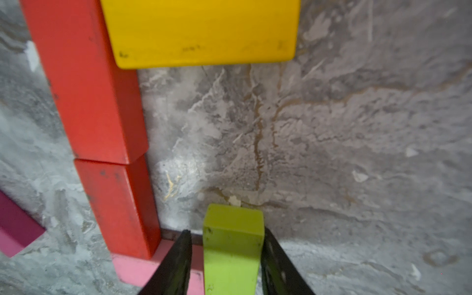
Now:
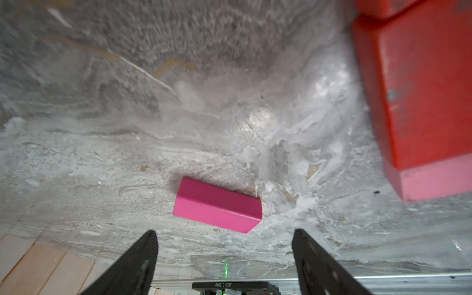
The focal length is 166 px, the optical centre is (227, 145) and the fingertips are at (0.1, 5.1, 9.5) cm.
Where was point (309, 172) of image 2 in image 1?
[83, 225]
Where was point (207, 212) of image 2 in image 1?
out of view
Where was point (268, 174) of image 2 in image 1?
[53, 210]
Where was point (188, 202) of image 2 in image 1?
out of view
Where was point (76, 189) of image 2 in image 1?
out of view
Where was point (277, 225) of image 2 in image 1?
[60, 266]
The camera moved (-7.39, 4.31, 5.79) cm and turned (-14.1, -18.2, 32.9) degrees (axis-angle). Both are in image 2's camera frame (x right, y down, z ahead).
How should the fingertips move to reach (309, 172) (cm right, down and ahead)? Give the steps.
In image 1: (83, 225)
Lens distortion: small
Without the rotation = (83, 225) rotated by (14.1, 18.2, -32.9) degrees = (203, 209)
Shift in x = 203 - 309 = -106 px
Pixels from centre = 203 - 227 = -24 px
Depth = (focal length · move right - pixels from centre · move ahead) / shift = (166 · (-7.39) - (-24) · 5.79) / (-106) = (-1226.74 - (-138.96)) / (-106) = -1087.78 / (-106) = 10.3 cm
Right of the camera ≈ 5.1 cm
Down from the camera ≈ 1.5 cm
From the fingertips = (right, down, depth) - fingertips = (5.1, 1.5, 10.3) - (0.1, 5.1, 9.5) = (5.0, -3.6, 0.8) cm
Between the fingers? no
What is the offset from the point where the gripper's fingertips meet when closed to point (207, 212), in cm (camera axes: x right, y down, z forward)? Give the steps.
In image 1: out of view, so can't triangulate
Estimated depth ≈ 11.3 cm
Right of the camera ≈ -1.3 cm
Down from the camera ≈ 4.2 cm
From the fingertips = (right, down, depth) - fingertips = (-1.3, 4.2, 11.3) - (0.1, 5.1, 9.5) = (-1.4, -0.9, 1.8) cm
Between the fingers? no
